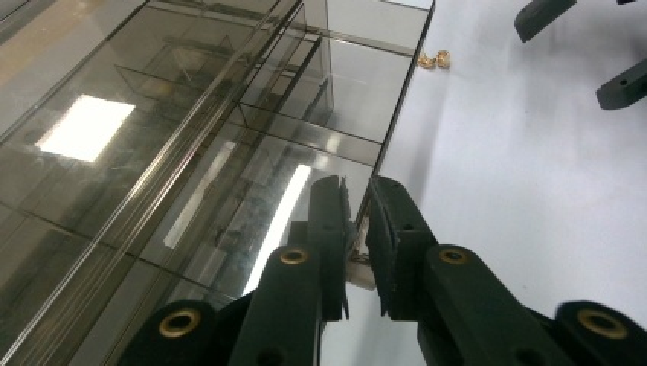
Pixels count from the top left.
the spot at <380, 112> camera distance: 9.7in
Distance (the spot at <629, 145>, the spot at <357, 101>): 7.4in
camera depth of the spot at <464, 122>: 9.4in
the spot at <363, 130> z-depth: 9.4in
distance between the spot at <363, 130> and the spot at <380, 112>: 0.9in
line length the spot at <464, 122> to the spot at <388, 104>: 2.2in
